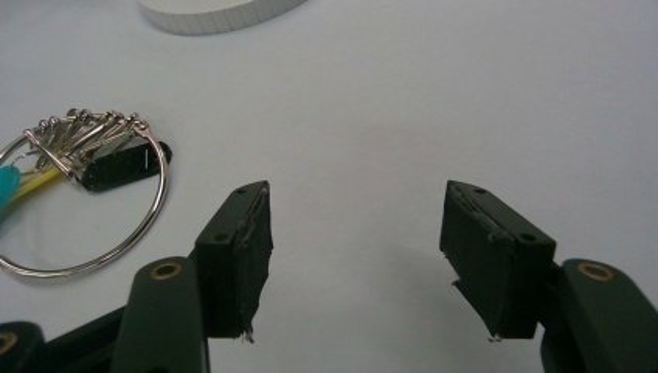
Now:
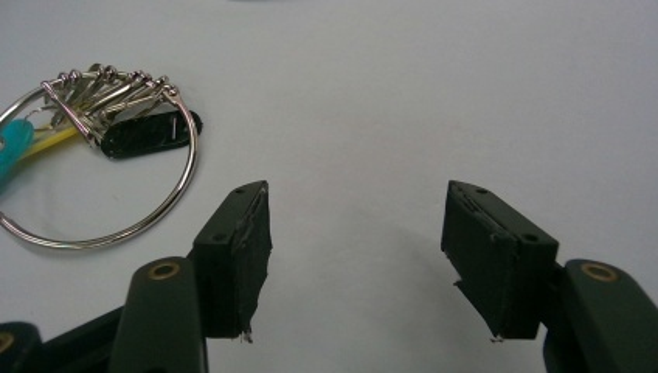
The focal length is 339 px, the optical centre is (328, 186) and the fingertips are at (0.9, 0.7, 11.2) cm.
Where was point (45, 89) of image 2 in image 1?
[27, 136]
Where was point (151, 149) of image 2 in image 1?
[126, 180]
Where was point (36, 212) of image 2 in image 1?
[26, 248]
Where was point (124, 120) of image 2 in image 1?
[103, 156]
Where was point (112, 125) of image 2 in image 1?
[91, 162]
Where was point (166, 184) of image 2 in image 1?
[141, 209]
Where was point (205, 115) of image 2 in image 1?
[174, 144]
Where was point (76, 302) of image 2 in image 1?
[67, 323]
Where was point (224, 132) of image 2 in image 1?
[192, 158]
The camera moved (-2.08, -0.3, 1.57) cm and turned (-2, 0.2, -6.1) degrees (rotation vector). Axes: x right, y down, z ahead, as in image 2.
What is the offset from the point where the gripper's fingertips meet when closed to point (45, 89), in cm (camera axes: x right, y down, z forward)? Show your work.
Match in image 1: (27, 136)
Lens distortion: small
With the camera's turn undone = (27, 136) rotated by (2, -0.2, 6.1) degrees = (30, 91)
Shift in x = 30 - 45 = -15 px
Pixels from centre = 30 - 328 = -298 px
Depth = (focal length × move right - pixels from centre × move ahead) / shift = (339 × (-2.08) - (-298) × 1.57) / (-15) = (-705.12 - (-467.86)) / (-15) = -237.26 / (-15) = 15.8 cm
Right of the camera = (x - centre x) × depth / focal length = (45 - 328) × 15.8 / 339 = -13.2 cm
Down from the camera = (y - centre y) × depth / focal length = (89 - 186) × 15.8 / 339 = -4.5 cm
From the fingertips = (right, down, depth) - fingertips = (-13.2, -4.5, 15.8) - (0.9, 0.7, 11.2) = (-14.1, -5.2, 4.6) cm
Between the fingers? no
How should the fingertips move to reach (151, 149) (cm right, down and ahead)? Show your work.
Match in image 1: (126, 180)
Lens distortion: small
With the camera's turn undone = (126, 180) rotated by (2, -0.2, 6.1) degrees = (126, 147)
Shift in x = 126 - 151 = -25 px
Pixels from centre = 126 - 328 = -202 px
Depth = (focal length × move right - pixels from centre × move ahead) / shift = (339 × (-2.08) - (-202) × 1.57) / (-25) = (-705.12 - (-317.14)) / (-25) = -387.98 / (-25) = 15.5 cm
Right of the camera = (x - centre x) × depth / focal length = (151 - 328) × 15.5 / 339 = -8.1 cm
Down from the camera = (y - centre y) × depth / focal length = (149 - 186) × 15.5 / 339 = -1.7 cm
From the fingertips = (right, down, depth) - fingertips = (-8.1, -1.7, 15.5) - (0.9, 0.7, 11.2) = (-9.0, -2.4, 4.3) cm
Between the fingers? no
